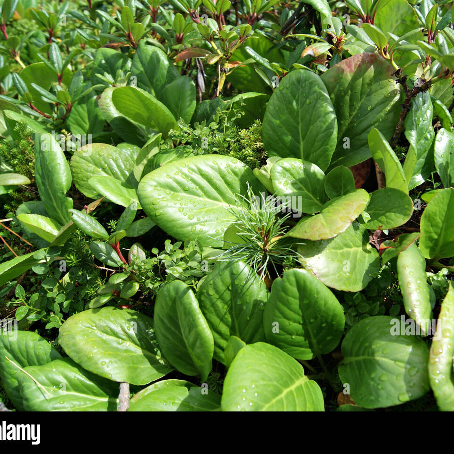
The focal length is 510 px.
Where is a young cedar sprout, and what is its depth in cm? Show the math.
Pixel: (260, 235)
Edge pixels: (247, 183), (274, 277)
Span in the image = √((274 - 247)² + (277 - 183)²) = 98 px
Real span ≈ 9.8 cm
Distance from the camera = focal length × real span / span in the image = 510 × 9.8 / 98 = 51.0 cm
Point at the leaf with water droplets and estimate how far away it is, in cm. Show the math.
Pixel: (114, 345)
Edge pixels: (62, 325), (171, 368)
Span in the image = √((171 - 62)² + (368 - 325)²) = 117 px
Real span ≈ 11.6 cm
Distance from the camera = focal length × real span / span in the image = 510 × 11.6 / 117 = 50.6 cm
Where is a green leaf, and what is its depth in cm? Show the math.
Pixel: (446, 350)
Edge pixels: (442, 410), (452, 281)
Span in the image = √((452 - 442)² + (410 - 281)²) = 129 px
Real span ≈ 10.5 cm
Distance from the camera = focal length × real span / span in the image = 510 × 10.5 / 129 = 41.5 cm
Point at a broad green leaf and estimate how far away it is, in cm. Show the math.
Pixel: (196, 196)
Edge pixels: (143, 208), (257, 181)
Span in the image = √((257 - 143)² + (208 - 181)²) = 117 px
Real span ≈ 12.5 cm
Distance from the camera = focal length × real span / span in the image = 510 × 12.5 / 117 = 54.5 cm
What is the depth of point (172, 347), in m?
0.496
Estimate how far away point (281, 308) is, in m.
0.457
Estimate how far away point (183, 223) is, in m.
0.527
